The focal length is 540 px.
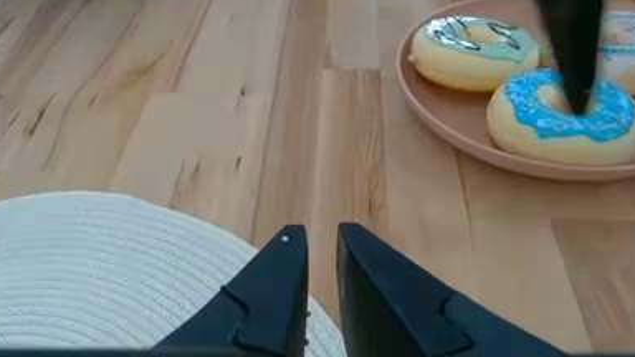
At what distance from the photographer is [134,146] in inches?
14.17

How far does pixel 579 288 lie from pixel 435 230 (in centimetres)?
7.3

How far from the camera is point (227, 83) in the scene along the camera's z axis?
0.41 m

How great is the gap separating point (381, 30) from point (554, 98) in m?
0.17

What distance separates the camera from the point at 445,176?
12.96 inches

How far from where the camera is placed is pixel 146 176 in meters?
0.34

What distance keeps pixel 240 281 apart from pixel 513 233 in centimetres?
24.9

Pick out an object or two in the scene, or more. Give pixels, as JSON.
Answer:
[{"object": "blue donut", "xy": [563, 116]}]

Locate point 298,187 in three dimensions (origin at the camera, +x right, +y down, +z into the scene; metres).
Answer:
(-0.012, 0.005, 0.327)

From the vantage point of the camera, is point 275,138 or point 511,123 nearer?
point 511,123

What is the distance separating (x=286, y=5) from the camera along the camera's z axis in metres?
0.49

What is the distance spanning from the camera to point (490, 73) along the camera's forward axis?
34.4 cm

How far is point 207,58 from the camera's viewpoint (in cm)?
43.3

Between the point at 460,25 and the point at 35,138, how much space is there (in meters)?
0.31

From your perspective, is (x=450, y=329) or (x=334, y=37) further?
(x=334, y=37)

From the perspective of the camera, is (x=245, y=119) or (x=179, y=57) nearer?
(x=245, y=119)

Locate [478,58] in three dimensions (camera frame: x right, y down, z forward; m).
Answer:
(0.101, -0.076, 0.345)

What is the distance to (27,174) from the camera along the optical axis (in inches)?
13.49
